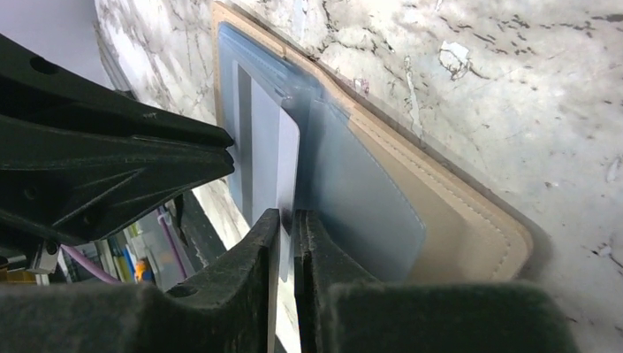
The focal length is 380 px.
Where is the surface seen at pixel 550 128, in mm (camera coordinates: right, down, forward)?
(46, -9, 74)

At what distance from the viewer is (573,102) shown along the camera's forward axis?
0.069 metres

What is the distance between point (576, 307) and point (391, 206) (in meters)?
0.049

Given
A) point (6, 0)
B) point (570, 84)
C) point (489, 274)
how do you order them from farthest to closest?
point (6, 0) > point (489, 274) > point (570, 84)

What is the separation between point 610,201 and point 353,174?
0.217ft

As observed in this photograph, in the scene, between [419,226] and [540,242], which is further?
[419,226]

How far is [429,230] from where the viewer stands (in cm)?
10.1

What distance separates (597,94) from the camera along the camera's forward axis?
6.6 centimetres

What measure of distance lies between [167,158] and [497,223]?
126 mm

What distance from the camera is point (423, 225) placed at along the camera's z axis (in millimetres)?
103

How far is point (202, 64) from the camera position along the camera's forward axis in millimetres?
227

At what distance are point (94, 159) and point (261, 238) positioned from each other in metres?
0.081

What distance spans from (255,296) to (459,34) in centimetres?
7.2

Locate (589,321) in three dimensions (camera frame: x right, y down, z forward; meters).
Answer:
(0.056, 0.029, 0.078)

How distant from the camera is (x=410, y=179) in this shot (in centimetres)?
10.2

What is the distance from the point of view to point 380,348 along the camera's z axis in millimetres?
31

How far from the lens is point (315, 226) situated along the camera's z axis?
11.8 centimetres

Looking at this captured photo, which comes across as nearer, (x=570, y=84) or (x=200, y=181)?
(x=570, y=84)

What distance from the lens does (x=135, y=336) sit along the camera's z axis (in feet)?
0.105

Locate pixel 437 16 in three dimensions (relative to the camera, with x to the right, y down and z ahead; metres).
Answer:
(0.029, -0.037, 0.087)

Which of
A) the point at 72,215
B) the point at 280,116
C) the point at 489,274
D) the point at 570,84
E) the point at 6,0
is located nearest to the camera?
the point at 570,84

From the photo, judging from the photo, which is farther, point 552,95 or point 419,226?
point 419,226
